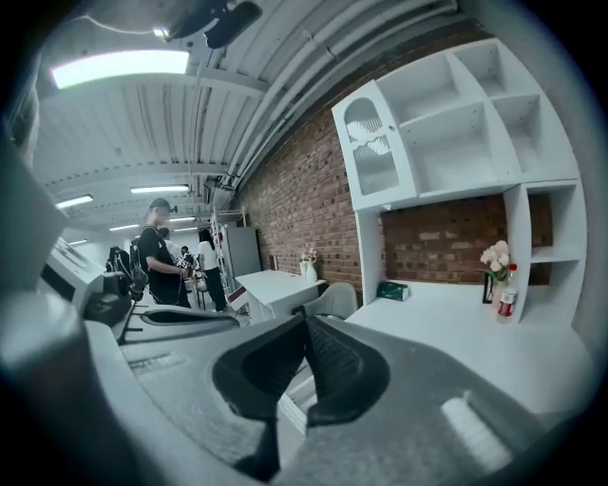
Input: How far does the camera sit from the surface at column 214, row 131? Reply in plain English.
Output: Measured from the camera, the surface at column 214, row 131 is 5.4 feet away.
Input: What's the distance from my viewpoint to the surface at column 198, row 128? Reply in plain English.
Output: In camera coordinates, the surface at column 198, row 128 has a depth of 4.8 feet.
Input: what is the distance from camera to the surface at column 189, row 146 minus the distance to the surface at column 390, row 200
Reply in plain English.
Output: The offset in depth of the surface at column 189, row 146 relative to the surface at column 390, row 200 is 4.0 feet.
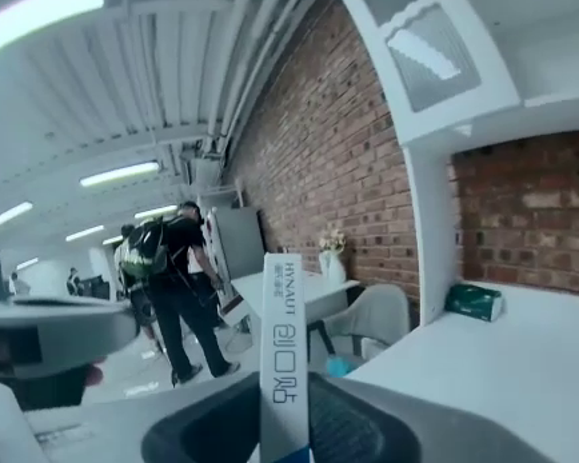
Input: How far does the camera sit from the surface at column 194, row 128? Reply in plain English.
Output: Measured from the camera, the surface at column 194, row 128 is 9.3 feet away.
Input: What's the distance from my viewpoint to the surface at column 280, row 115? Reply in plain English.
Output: In camera coordinates, the surface at column 280, row 115 has a depth of 5.7 feet.
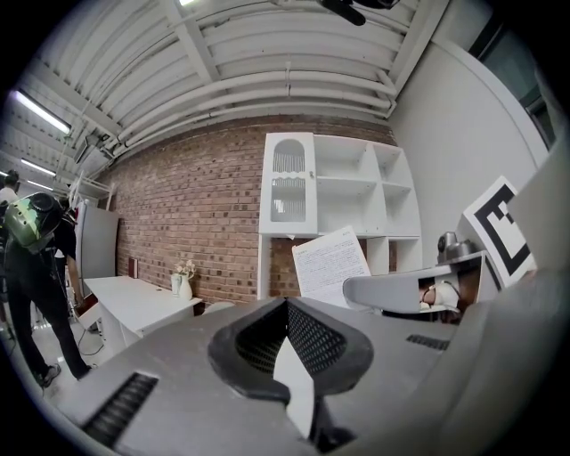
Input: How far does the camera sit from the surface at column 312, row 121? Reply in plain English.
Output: Measured from the camera, the surface at column 312, row 121 is 3.9 feet away.
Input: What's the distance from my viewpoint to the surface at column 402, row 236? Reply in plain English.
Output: In camera coordinates, the surface at column 402, row 236 has a depth of 2.2 feet.
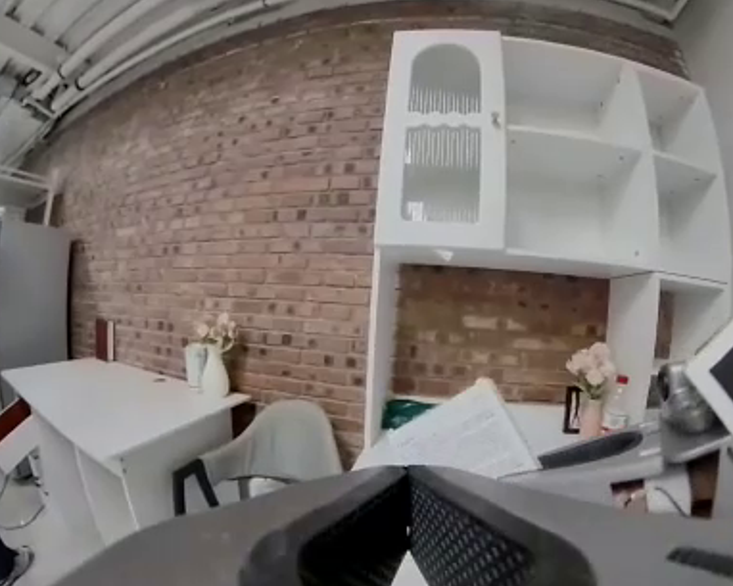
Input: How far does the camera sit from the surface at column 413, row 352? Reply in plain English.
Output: Measured from the camera, the surface at column 413, row 352 is 3.3 feet away.
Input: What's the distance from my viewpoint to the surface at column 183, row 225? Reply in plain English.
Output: In camera coordinates, the surface at column 183, row 225 has a depth of 4.3 feet.
